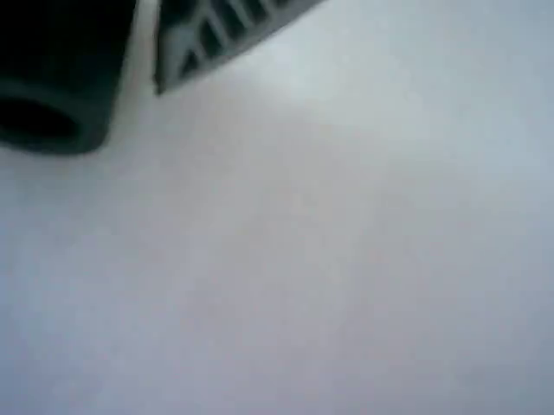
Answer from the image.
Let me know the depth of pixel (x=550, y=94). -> Pixel (x=550, y=94) sits about 0.126 meters away.
